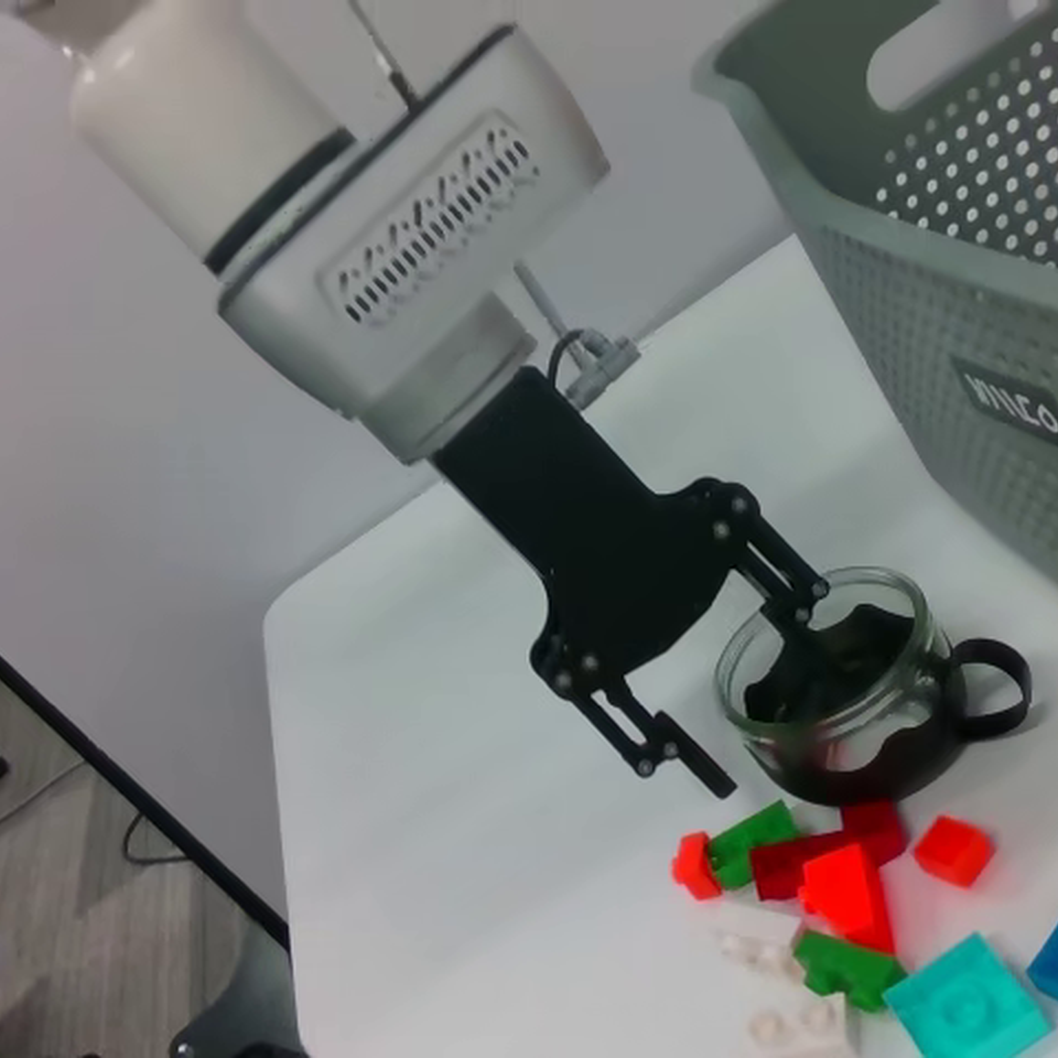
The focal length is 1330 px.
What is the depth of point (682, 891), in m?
0.453
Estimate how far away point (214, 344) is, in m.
0.766
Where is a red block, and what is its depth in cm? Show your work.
Position in the image: (953, 849)
Edges: (940, 878), (967, 825)
Span in the image = sqrt((967 - 940)^2 + (878 - 825)^2) = 59 px
Physical span ≈ 1.7 cm
Depth = focal length * physical span / span in the image = 1330 * 1.7 / 59 = 38.3 cm
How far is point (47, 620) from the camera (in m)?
0.813
